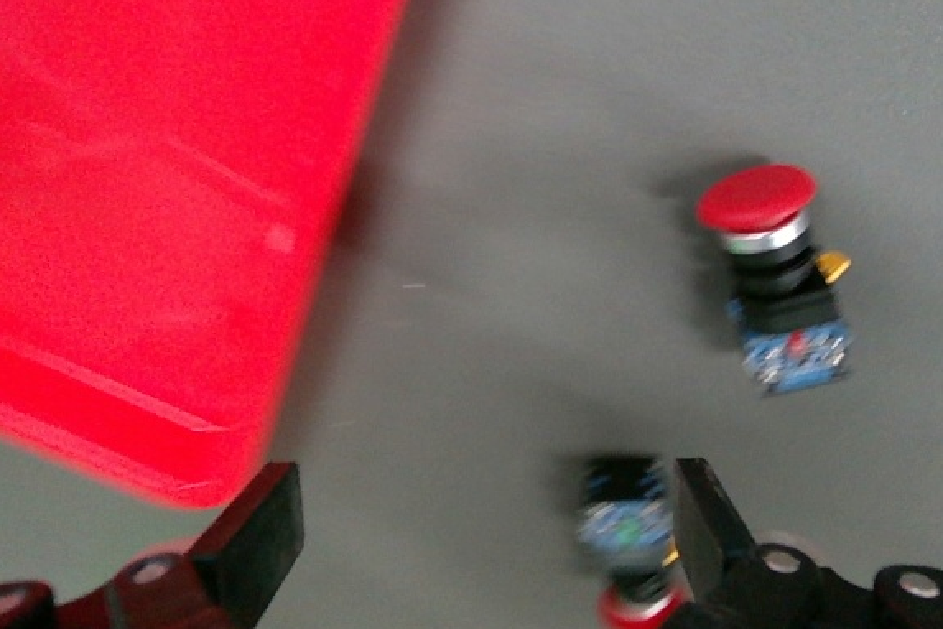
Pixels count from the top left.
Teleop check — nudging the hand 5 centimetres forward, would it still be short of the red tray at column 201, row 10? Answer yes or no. yes
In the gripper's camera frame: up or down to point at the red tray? up
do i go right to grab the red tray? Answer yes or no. no
